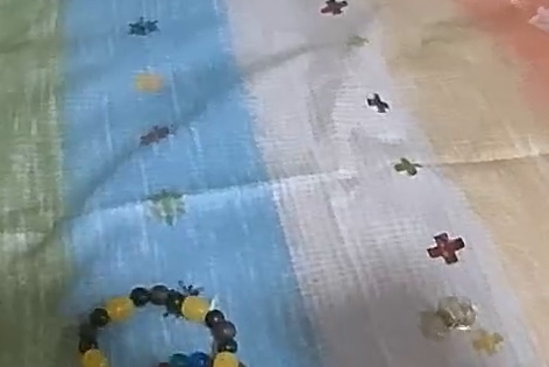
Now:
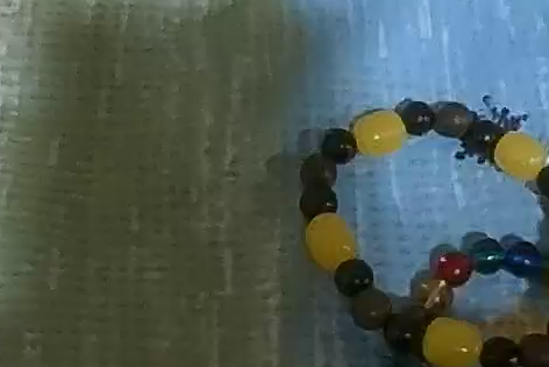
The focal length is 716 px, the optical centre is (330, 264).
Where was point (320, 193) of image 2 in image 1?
[88, 341]
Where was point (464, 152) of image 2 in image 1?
[168, 311]
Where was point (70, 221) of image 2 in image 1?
out of view
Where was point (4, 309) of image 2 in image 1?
out of view
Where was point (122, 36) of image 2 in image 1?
out of view
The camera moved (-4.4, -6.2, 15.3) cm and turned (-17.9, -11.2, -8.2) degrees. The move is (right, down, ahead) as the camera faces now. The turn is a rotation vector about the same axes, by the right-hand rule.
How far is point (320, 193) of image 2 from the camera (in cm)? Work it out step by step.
Match in image 1: (88, 341)
Lens distortion: too large to triangulate
Estimated depth ≈ 18.7 cm
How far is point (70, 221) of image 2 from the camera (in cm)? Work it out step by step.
Match in image 1: out of view, so can't triangulate
Estimated depth ≈ 18.4 cm
